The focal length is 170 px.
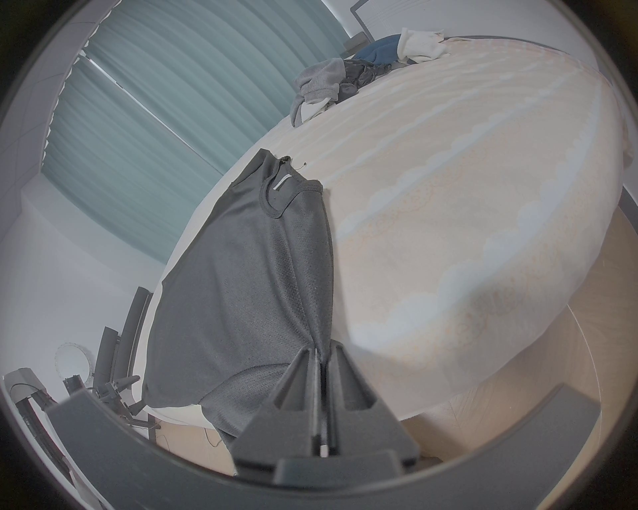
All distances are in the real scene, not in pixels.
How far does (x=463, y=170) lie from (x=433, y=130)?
2.82 inches

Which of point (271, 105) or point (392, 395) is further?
point (271, 105)

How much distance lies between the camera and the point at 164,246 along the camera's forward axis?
5.879ft

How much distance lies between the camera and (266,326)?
4.78 inches

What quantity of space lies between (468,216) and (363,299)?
76mm

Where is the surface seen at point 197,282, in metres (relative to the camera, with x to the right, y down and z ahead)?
(-0.200, 0.045, 0.250)

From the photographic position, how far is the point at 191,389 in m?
0.136

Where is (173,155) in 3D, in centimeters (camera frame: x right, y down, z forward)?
(-135.7, -93.0, 117.0)

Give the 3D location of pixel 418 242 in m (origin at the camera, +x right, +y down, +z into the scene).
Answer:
(0.057, -0.007, 0.089)

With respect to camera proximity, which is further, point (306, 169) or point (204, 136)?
point (204, 136)

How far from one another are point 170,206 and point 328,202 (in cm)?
215.9

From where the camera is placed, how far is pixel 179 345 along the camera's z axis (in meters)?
0.191

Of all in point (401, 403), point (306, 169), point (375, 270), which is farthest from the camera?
point (306, 169)

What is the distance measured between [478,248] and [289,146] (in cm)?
40.2

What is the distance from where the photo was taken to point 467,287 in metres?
0.064

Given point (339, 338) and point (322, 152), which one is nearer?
point (339, 338)

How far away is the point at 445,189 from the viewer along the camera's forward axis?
0.092m

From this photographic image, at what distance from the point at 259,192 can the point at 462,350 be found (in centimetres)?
30.0

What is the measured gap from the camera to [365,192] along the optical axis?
0.442 feet

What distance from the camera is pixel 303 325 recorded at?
102 millimetres

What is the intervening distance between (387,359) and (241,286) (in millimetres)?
148

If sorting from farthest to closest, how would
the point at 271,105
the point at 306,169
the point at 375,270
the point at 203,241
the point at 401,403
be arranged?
the point at 271,105, the point at 203,241, the point at 306,169, the point at 375,270, the point at 401,403

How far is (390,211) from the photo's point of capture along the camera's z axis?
0.363 feet
